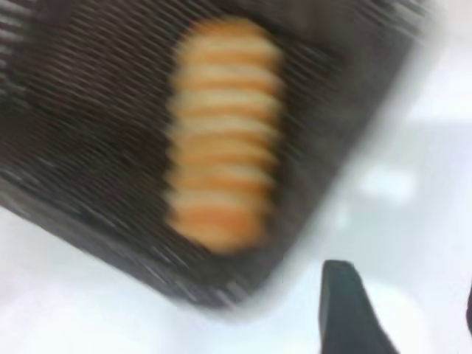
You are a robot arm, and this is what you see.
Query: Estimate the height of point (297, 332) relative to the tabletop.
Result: 0.000 m
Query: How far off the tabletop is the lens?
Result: 0.322 m
